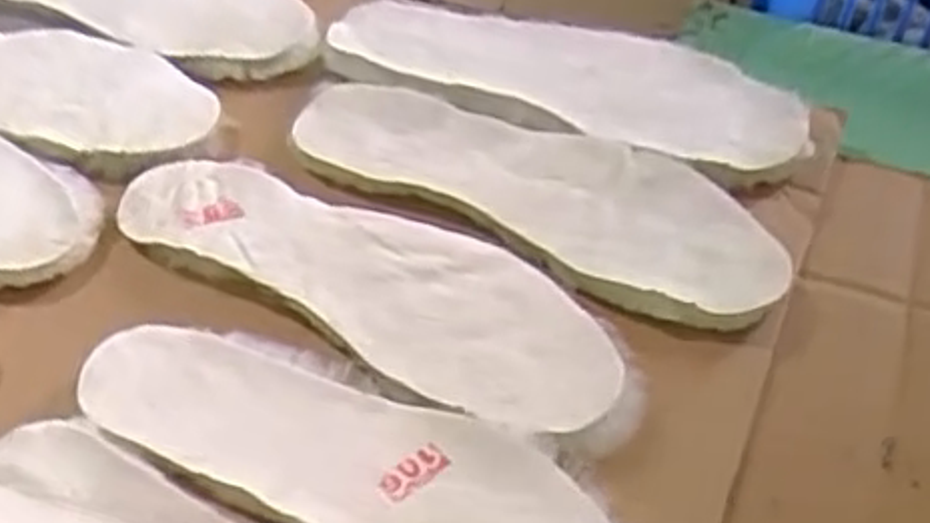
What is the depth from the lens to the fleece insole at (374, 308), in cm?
59.2
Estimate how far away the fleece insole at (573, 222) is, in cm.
63.4
